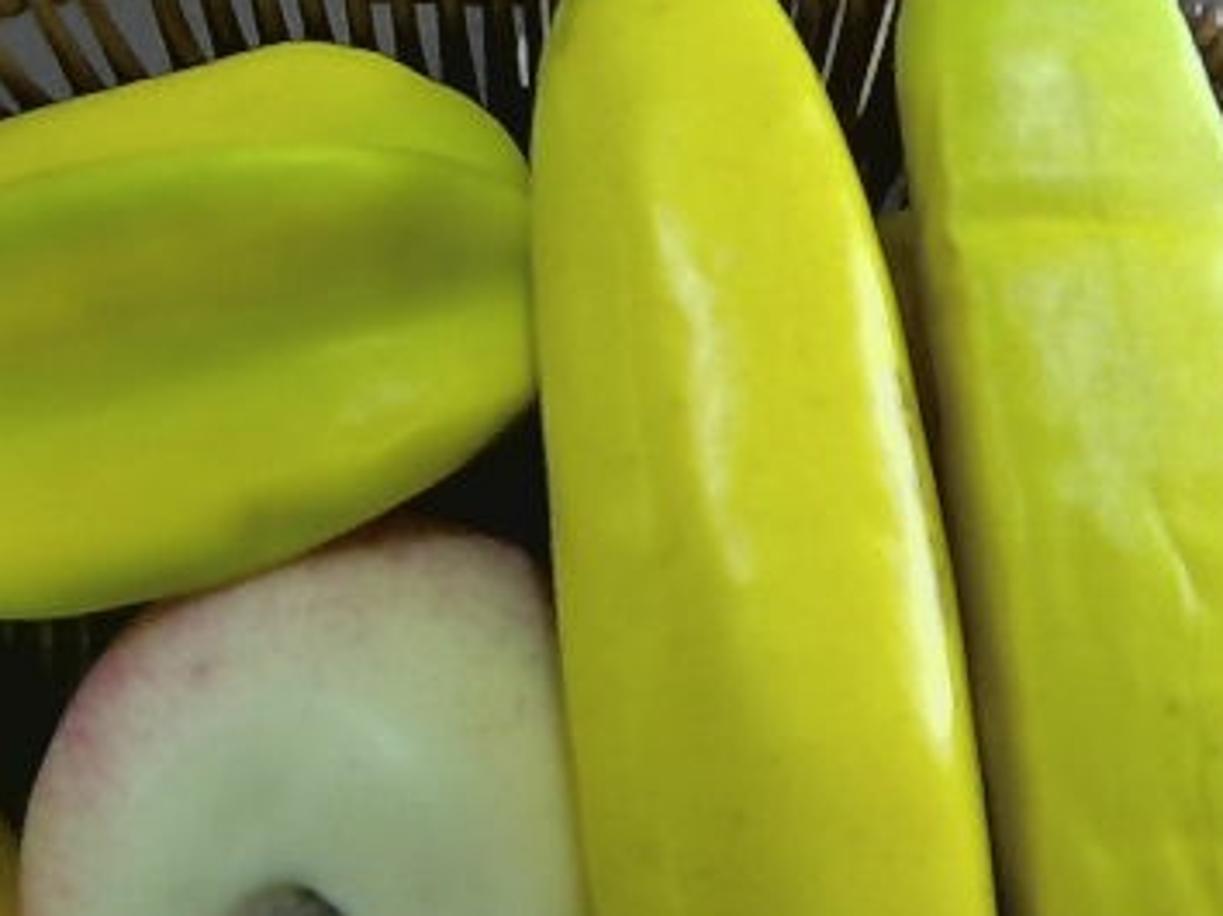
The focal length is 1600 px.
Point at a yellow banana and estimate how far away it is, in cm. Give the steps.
Location: (768, 724)
Edge pixels: (554, 555), (935, 508)
Size in pixels = √((935 − 554)² + (555 − 508)²) = 384 px
Physical size ≈ 3.7 cm
Distance from the camera = focal length × physical size ÷ size in pixels = 1600 × 3.7 ÷ 384 = 15.4 cm
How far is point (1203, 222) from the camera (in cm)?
15.7
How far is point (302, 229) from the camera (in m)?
0.18
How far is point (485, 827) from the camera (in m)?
0.16
